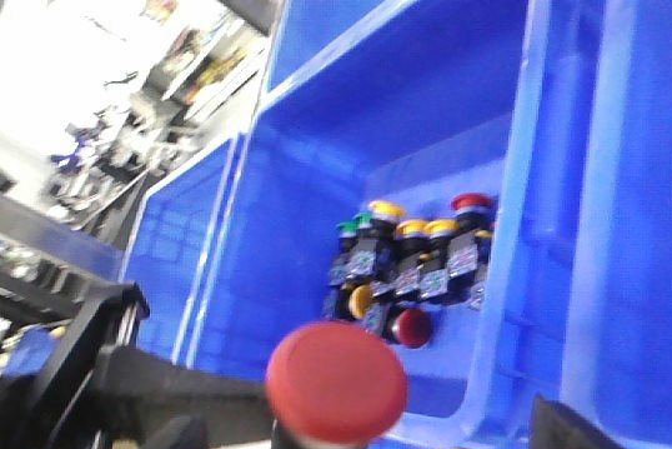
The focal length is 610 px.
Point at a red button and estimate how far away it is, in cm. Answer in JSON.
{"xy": [336, 382], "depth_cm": 16.2}
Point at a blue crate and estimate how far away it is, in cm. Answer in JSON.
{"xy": [663, 344], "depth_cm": 26.6}
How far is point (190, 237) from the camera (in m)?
1.113
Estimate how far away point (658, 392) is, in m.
0.259
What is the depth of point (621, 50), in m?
0.282
